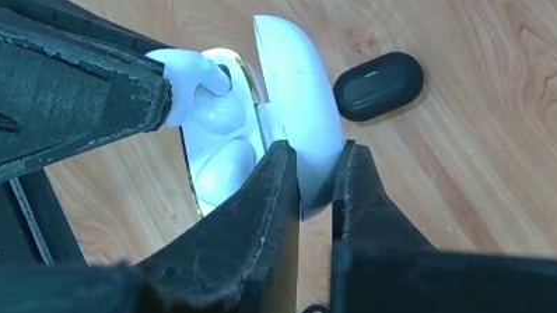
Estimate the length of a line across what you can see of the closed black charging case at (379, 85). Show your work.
Real size ≈ 3.9 cm
Edges: (368, 60), (390, 111)
Size in pixels = √((390 − 368)² + (111 − 60)²) = 56 px
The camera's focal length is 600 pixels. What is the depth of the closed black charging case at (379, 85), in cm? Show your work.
Distance from the camera = focal length × real size / size in pixels = 600 × 3.9 / 56 = 41.8 cm
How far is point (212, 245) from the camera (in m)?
0.083
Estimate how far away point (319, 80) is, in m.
0.141
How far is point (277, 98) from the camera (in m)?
0.140
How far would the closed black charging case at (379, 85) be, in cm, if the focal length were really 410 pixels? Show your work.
Distance from the camera = focal length × real size / size in pixels = 410 × 3.9 / 56 = 28.6 cm
